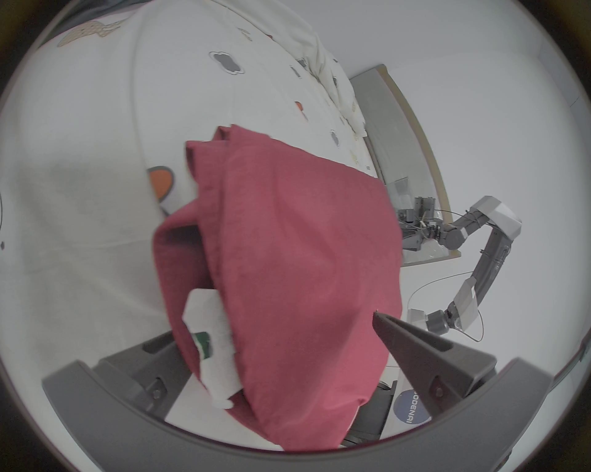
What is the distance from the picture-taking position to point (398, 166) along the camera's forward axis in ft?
2.811

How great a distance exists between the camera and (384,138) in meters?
0.868

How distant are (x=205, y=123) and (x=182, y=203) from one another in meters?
0.066

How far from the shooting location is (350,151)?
1.445 ft

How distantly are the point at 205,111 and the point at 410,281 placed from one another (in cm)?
97.3

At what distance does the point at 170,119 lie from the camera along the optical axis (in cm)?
6.9

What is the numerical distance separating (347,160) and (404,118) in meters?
0.901

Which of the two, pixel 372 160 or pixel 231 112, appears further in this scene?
pixel 372 160

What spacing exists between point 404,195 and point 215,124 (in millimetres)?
662

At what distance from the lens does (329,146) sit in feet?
0.949

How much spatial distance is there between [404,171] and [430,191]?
0.665ft

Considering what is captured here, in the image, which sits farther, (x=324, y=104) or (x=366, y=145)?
(x=366, y=145)

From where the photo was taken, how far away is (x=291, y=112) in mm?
198

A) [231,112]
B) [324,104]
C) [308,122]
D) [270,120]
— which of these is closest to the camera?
[231,112]

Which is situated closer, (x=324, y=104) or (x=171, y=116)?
(x=171, y=116)

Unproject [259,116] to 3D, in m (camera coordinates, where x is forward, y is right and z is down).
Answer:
(0.139, -0.037, -0.125)

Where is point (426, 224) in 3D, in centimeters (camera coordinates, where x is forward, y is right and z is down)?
(31.9, 31.6, -3.0)

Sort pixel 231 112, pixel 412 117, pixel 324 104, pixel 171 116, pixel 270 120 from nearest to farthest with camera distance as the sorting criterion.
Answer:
pixel 171 116, pixel 231 112, pixel 270 120, pixel 324 104, pixel 412 117

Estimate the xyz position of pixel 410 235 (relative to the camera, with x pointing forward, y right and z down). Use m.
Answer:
(0.289, 0.240, -0.004)

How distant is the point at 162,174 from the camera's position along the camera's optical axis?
66 millimetres

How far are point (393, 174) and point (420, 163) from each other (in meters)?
0.187

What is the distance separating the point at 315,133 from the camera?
247 mm

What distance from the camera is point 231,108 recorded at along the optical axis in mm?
111
